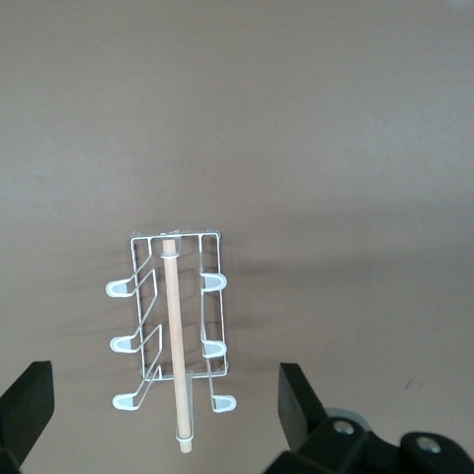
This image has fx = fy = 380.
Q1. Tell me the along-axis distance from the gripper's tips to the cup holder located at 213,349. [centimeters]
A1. 27.2 cm.

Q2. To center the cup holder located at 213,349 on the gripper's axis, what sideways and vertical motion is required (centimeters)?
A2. 3.8 cm right / 8.7 cm down.

